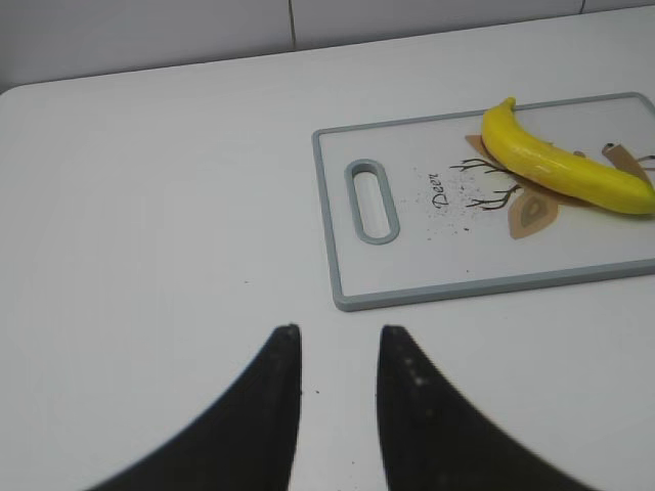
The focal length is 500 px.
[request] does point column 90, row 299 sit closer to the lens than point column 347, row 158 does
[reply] Yep
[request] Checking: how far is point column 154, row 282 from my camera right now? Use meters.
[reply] 0.439
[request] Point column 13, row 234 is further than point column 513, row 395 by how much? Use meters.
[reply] 0.135
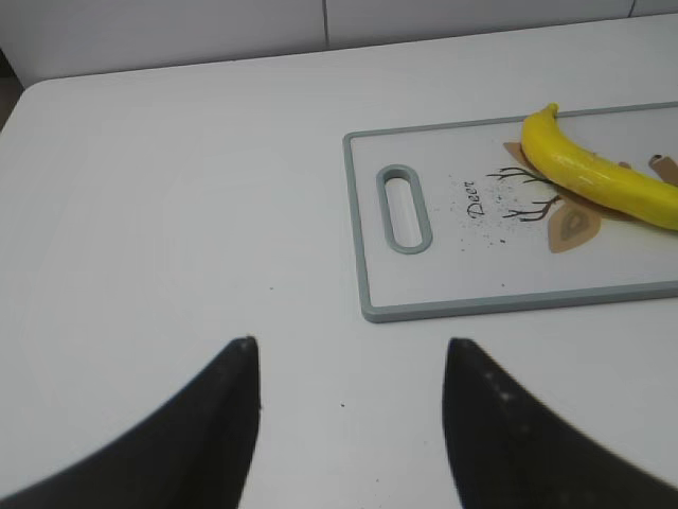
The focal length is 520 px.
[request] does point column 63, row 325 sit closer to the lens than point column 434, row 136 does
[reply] Yep
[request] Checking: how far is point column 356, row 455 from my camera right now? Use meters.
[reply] 0.340
